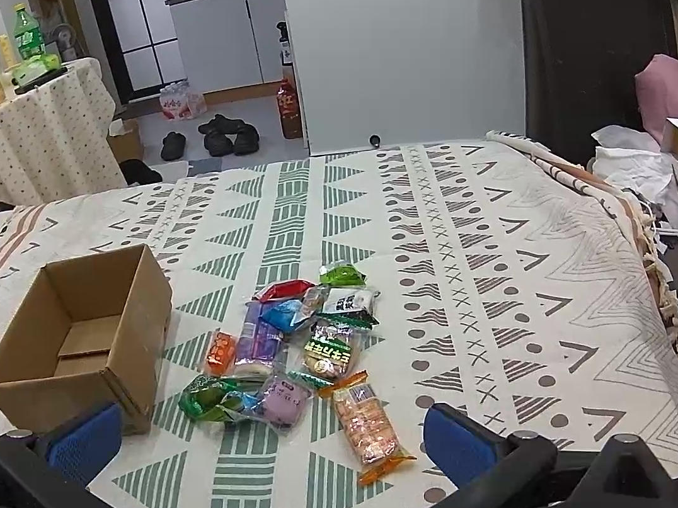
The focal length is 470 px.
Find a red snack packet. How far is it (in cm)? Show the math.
Position in the image: (274, 293)
Edges: (256, 294), (311, 287)
Size in the image = √((311 − 256)² + (294 − 287)²) = 55 px
Real size ≈ 6.5 cm
Distance = focal length × real size ÷ size in the image = 470 × 6.5 ÷ 55 = 55.5 cm
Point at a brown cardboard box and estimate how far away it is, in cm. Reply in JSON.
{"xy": [81, 344], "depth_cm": 55.0}
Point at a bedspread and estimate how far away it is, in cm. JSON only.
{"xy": [518, 313], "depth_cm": 45.9}
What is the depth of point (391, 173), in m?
0.760
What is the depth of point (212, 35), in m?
2.629
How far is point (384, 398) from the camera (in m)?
0.418
